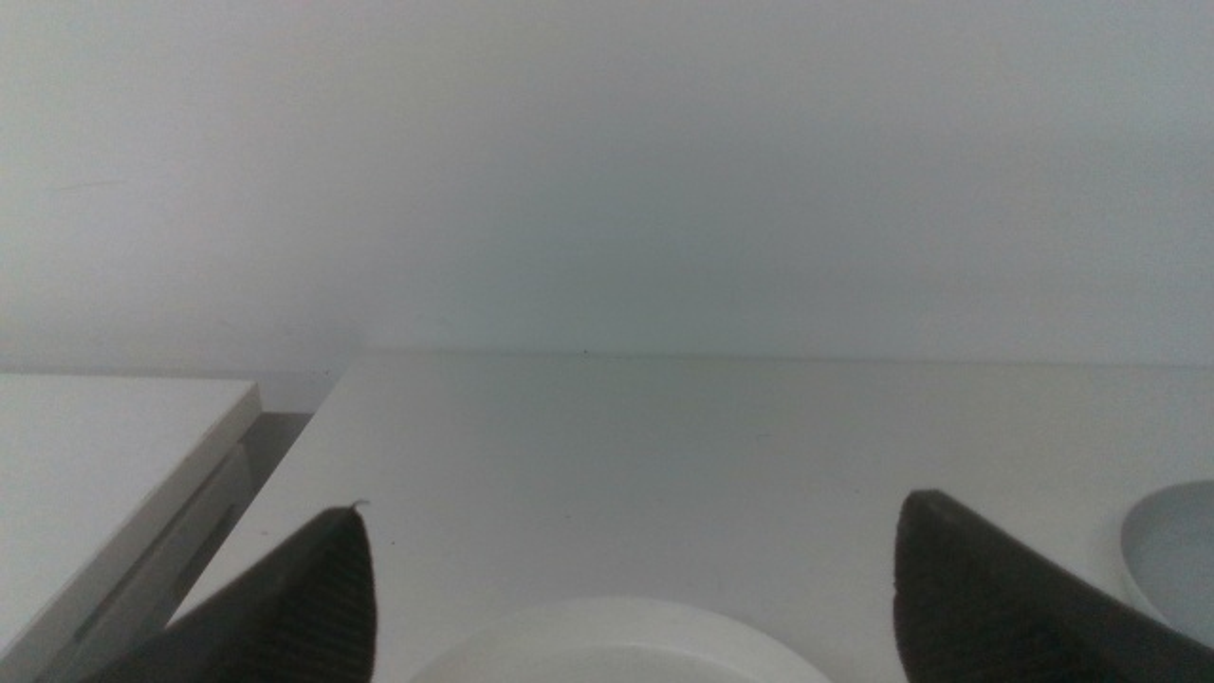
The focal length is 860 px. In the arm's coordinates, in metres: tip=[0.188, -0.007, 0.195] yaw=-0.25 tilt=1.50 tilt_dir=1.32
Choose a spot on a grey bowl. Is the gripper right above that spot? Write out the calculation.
Grey bowl: pixel (1175, 551)
Going straight down, the gripper lands: below the picture
Error right in the picture: about 0.294 m
Error up in the picture: about 0.255 m
Picture right, in the arm's axes = (cos(yaw), sin(yaw)) = (cos(-0.25), sin(-0.25)) = (0.969, -0.247)
Picture up, in the arm's axes = (-sin(yaw), cos(yaw)) = (0.247, 0.969)
Move = error right * picture right + error up * picture up = 0.294 * (0.969, -0.247) + 0.255 * (0.247, 0.969) = (0.348, 0.174) m
New position = tip + move = (0.188, -0.007) + (0.348, 0.174) = (0.536, 0.167) m
Distance to move = sqrt(0.348^2 + 0.174^2) = 0.389 m
Lined up (within 0.02 m)? 0.389 >= 0.02, so no
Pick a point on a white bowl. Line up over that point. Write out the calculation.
White bowl: pixel (607, 644)
Going straight down, the gripper lands: below the picture
Error right in the picture: about 0.006 m
Error up in the picture: about 0.186 m
Picture right, in the arm's axes = (cos(yaw), sin(yaw)) = (cos(-0.25), sin(-0.25)) = (0.969, -0.247)
Picture up, in the arm's axes = (-sin(yaw), cos(yaw)) = (0.247, 0.969)
Move = error right * picture right + error up * picture up = 0.006 * (0.969, -0.247) + 0.186 * (0.247, 0.969) = (0.052, 0.179) m
New position = tip + move = (0.188, -0.007) + (0.052, 0.179) = (0.240, 0.172) m
Distance to move = sqrt(0.052^2 + 0.179^2) = 0.186 m
Lined up before moving (within 0.02 m)? 0.186 >= 0.02, so no
